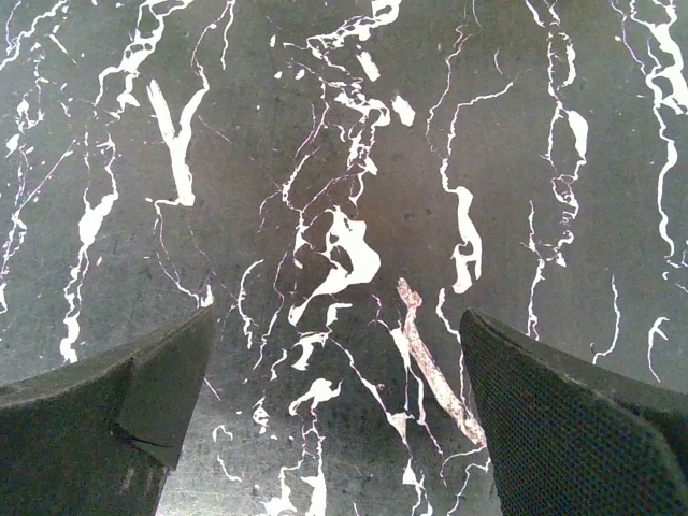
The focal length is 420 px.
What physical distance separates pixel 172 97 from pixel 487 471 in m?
0.234

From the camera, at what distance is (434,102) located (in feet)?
0.713

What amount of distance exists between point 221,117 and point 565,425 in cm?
20.5

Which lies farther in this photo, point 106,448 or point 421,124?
point 421,124

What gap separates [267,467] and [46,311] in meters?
0.123

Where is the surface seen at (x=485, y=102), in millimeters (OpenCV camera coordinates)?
(72, -83, 216)

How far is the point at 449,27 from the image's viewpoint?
0.762ft

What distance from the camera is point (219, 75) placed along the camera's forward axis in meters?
0.228

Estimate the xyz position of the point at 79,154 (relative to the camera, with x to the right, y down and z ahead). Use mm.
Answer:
(-137, -56, 216)

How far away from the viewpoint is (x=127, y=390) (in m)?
0.089

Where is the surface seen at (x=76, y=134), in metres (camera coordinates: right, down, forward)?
(-0.141, -0.067, 0.219)

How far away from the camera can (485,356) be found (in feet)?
0.411

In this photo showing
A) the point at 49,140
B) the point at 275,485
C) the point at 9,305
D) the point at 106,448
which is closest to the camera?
the point at 106,448

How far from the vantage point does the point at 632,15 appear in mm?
231

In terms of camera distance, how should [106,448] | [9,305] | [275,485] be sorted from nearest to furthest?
[106,448] → [275,485] → [9,305]

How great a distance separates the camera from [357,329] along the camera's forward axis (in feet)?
0.599

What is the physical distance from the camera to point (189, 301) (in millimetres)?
189

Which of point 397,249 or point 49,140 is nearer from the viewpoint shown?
point 397,249

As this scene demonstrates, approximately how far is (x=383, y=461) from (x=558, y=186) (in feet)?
0.486

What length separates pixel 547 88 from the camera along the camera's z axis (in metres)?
0.217

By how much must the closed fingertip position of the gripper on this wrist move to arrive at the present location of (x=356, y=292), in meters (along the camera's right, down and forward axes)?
(0.008, -0.006, 0.038)

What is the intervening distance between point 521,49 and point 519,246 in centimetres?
11.4

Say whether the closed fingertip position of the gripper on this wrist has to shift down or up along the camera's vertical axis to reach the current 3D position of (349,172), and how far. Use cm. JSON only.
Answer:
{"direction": "up", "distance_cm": 6.4}

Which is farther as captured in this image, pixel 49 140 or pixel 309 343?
pixel 49 140

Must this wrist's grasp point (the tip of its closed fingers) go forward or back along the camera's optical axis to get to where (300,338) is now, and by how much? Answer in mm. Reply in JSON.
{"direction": "forward", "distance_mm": 33}

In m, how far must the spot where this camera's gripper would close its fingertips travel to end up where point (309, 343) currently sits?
0.038
